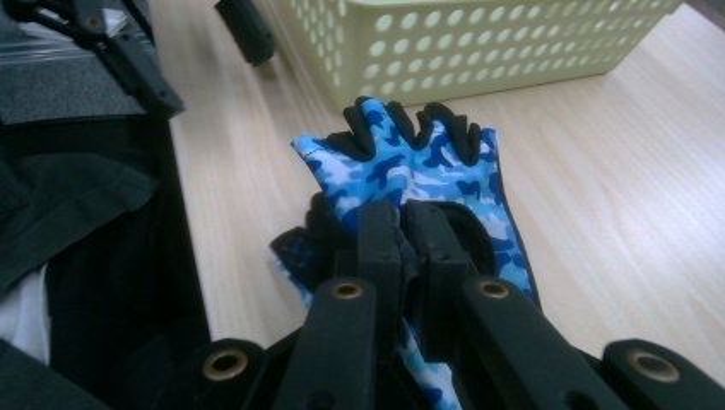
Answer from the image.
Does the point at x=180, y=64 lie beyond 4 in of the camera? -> yes
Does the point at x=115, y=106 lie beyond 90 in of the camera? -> no
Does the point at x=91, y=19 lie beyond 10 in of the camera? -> no
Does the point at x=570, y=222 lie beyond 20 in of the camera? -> no
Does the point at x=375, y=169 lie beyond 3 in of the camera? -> yes
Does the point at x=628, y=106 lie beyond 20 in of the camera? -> no
